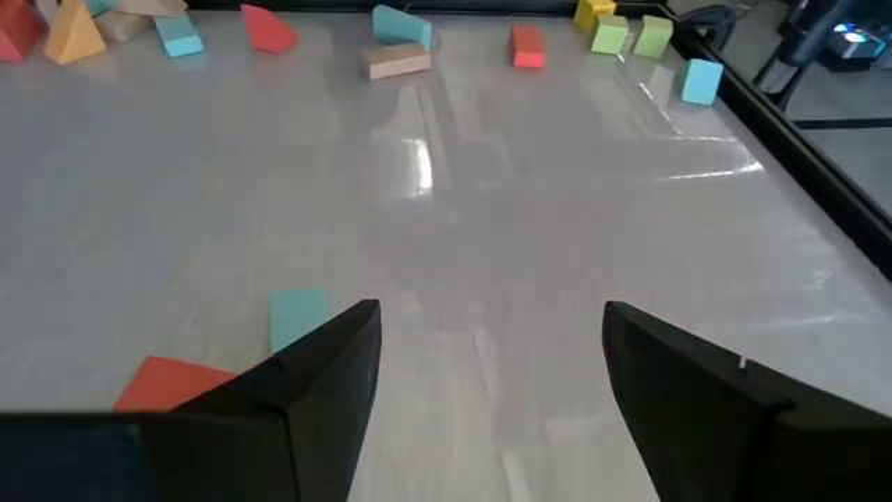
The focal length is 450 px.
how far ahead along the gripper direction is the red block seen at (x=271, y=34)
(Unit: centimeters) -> roughly 37.7 cm
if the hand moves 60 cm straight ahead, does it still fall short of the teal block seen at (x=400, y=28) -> no
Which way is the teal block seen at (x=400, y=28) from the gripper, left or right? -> left
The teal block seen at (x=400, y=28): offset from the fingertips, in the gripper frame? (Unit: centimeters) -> left 5.5 cm / up 10.2 cm / forward 40.0 cm
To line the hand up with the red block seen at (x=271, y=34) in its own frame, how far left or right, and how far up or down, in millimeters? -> left 176 mm / up 96 mm
